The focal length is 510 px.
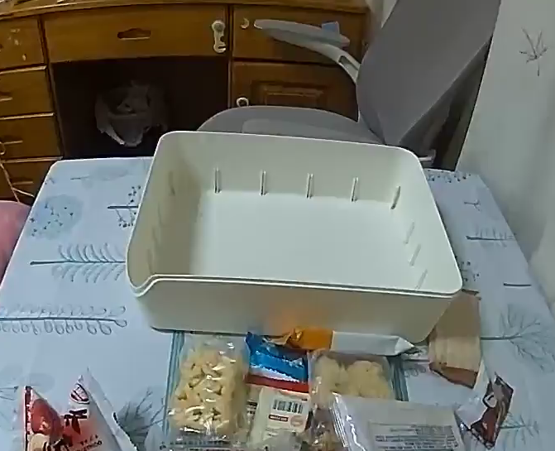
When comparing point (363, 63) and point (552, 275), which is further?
point (363, 63)

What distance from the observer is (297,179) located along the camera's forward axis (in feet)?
2.137

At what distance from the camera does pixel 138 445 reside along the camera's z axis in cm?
39.3

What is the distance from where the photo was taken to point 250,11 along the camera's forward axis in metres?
1.210

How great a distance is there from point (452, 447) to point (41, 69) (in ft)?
4.357

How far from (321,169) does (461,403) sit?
33.0 cm

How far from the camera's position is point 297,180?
25.72 inches

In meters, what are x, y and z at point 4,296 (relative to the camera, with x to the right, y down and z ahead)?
(-0.301, 0.070, 0.503)

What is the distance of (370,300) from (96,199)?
0.386m

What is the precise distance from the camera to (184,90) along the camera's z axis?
5.947 ft

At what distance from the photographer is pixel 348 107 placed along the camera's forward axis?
4.620ft

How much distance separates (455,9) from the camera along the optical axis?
2.662ft

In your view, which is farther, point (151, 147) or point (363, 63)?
point (151, 147)

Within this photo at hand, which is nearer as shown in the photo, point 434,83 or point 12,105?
point 434,83

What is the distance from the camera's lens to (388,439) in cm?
35.9

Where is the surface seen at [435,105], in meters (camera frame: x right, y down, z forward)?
(0.256, -0.200, 0.787)

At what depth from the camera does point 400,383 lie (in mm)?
468

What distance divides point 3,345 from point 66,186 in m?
0.268

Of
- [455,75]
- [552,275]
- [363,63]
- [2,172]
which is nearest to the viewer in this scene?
[552,275]

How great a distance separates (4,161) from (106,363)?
48.55 inches

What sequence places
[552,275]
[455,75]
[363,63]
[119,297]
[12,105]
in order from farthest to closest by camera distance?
[12,105], [363,63], [455,75], [552,275], [119,297]

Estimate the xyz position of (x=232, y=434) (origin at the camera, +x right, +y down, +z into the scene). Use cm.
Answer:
(-3.5, 17.0, 39.1)

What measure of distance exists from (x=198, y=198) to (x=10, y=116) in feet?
3.294
